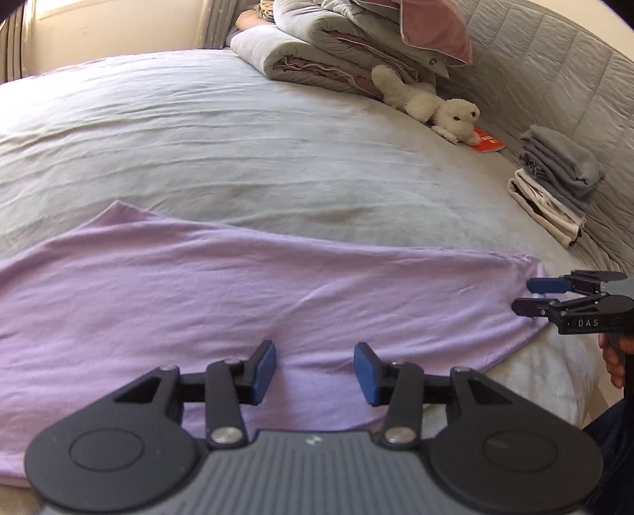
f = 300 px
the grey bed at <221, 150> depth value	315 millimeters
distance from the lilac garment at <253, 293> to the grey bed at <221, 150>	221 millimeters
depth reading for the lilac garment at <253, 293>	181 millimeters
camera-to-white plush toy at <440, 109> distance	636 millimeters
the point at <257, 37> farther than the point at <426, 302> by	482 millimeters
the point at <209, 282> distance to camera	177 millimeters
